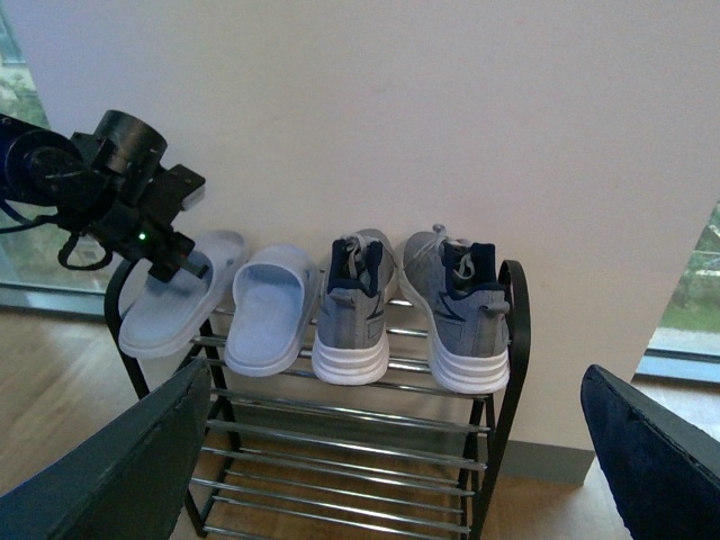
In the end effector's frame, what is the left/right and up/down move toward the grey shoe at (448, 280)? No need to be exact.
Right by 8 centimetres, down by 16 centimetres

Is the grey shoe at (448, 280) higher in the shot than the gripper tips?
Yes

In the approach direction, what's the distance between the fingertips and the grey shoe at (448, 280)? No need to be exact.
31 centimetres

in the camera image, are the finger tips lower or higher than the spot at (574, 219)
Lower

